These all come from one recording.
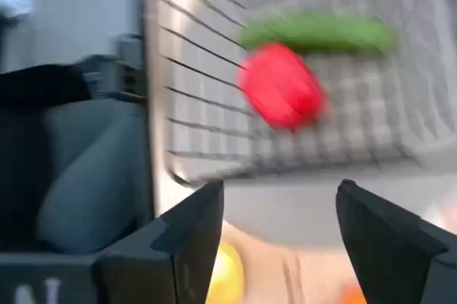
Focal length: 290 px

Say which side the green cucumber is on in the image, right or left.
right
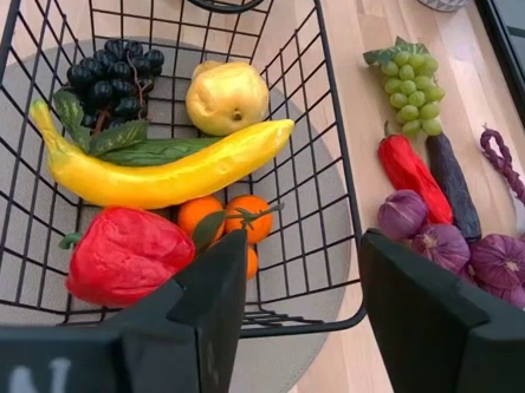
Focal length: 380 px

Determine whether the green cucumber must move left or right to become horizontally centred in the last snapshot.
right
